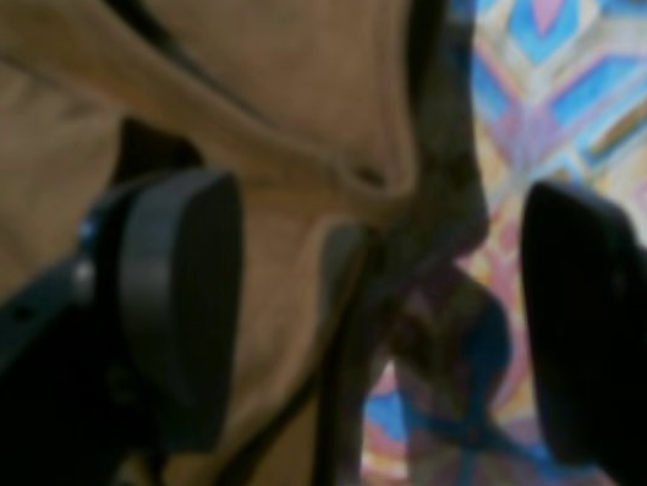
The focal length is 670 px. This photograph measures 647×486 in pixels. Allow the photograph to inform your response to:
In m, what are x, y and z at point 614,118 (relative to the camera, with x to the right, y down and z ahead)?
(0.067, -0.029, 0.151)

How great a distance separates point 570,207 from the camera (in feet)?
0.306

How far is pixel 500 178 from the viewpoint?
6.45 inches

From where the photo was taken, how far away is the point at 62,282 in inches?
3.34

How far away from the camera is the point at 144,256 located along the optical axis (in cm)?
8.3

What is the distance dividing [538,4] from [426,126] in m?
0.039

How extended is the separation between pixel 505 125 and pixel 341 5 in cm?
5.0

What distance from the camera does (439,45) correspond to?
6.49 inches

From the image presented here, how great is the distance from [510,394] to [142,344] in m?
0.108

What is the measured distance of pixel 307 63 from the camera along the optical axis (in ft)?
0.491

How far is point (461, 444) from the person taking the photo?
170mm

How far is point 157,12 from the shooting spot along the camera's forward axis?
162 millimetres

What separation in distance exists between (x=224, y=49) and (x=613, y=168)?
94 mm

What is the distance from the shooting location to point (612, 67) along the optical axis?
5.94 inches

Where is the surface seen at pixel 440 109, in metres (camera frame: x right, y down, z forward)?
(0.030, -0.034, 0.169)

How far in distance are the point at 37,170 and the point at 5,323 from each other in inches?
4.36

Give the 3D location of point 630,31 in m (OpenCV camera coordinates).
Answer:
(0.070, -0.048, 0.149)

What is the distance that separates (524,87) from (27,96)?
130 mm
